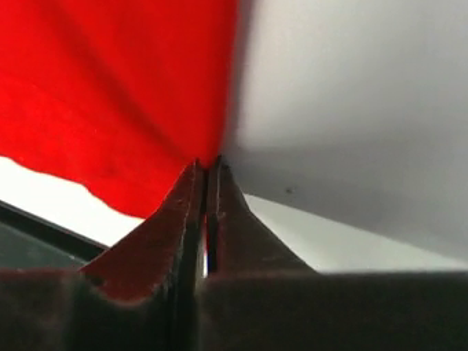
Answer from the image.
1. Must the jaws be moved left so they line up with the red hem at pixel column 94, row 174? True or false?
True
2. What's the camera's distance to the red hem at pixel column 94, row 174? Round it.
17cm
